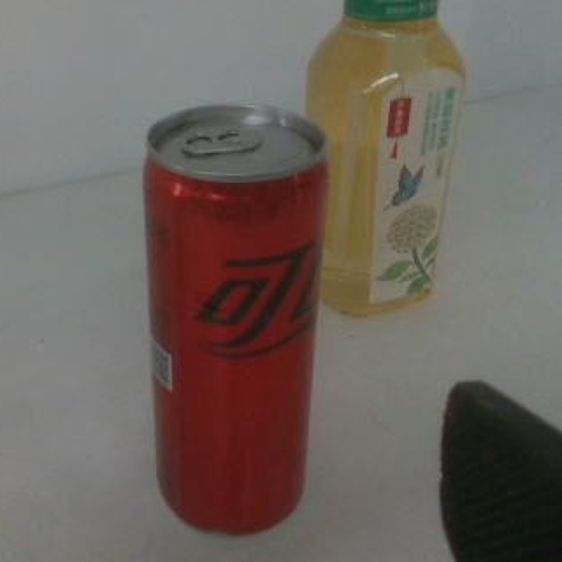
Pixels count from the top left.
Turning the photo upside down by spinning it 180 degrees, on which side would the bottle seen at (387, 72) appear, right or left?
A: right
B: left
B: left
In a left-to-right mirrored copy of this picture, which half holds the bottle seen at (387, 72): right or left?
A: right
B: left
B: left
